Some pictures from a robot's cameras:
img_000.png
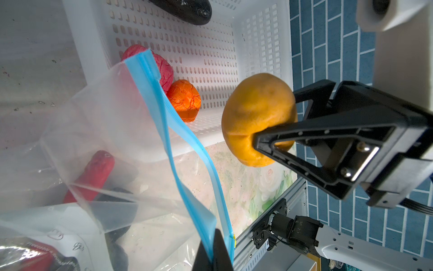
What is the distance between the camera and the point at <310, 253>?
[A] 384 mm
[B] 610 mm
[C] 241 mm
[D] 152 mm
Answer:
A
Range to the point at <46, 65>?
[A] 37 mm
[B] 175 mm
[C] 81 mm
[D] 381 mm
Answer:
B
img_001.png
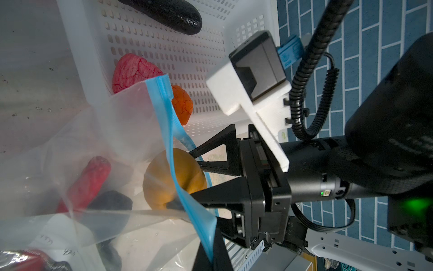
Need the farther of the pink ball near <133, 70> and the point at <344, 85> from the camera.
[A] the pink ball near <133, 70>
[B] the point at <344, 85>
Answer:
B
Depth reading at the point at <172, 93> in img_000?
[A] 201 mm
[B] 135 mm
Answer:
A
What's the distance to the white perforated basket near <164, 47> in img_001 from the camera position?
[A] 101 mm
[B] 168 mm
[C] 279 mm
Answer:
C
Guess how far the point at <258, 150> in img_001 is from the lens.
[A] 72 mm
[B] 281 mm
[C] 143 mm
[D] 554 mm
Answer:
C
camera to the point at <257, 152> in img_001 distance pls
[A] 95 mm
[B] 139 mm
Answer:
B
